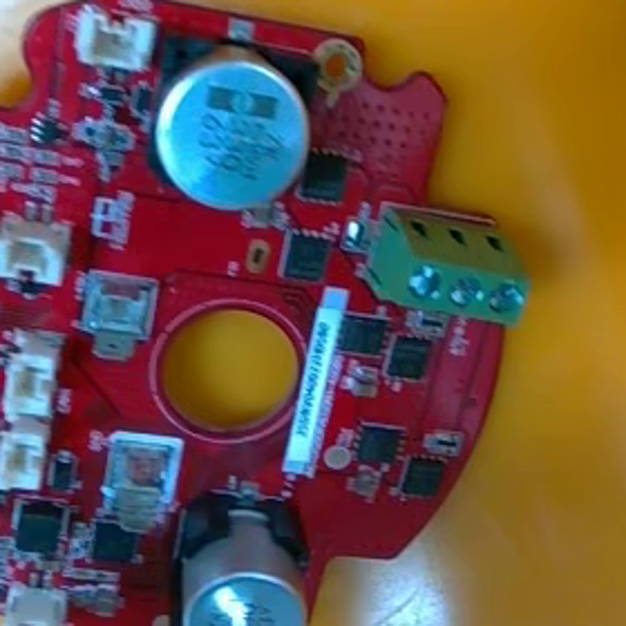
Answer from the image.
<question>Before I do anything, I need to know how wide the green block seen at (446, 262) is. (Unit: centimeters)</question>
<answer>Just about 1.9 cm.</answer>
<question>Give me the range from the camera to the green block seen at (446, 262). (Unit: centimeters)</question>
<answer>About 10.1 cm.</answer>
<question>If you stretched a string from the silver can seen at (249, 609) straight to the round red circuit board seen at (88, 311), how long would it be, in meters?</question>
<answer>0.043 m</answer>
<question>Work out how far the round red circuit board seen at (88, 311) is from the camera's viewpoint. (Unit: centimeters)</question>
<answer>Depth: 11.2 cm.</answer>
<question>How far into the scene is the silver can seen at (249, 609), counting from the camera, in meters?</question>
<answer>About 0.112 m.</answer>
